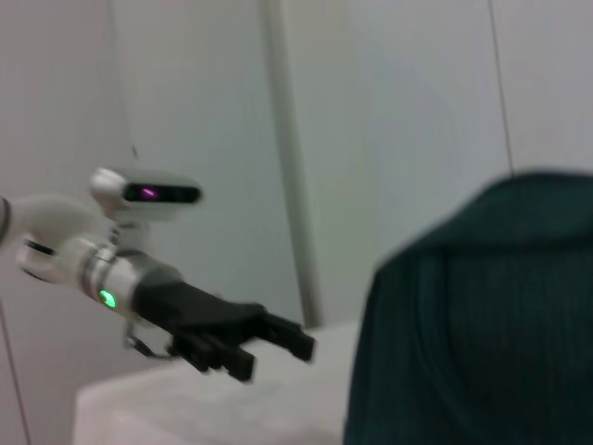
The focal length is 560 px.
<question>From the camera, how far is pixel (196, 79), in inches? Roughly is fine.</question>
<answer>53 inches.</answer>
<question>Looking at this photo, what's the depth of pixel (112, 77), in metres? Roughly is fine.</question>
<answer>1.32 metres.</answer>
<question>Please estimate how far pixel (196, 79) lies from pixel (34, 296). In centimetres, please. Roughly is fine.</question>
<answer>62 centimetres.</answer>
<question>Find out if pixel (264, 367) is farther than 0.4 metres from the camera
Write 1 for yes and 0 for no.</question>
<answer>1</answer>
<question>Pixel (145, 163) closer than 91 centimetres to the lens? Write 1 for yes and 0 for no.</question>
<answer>0</answer>
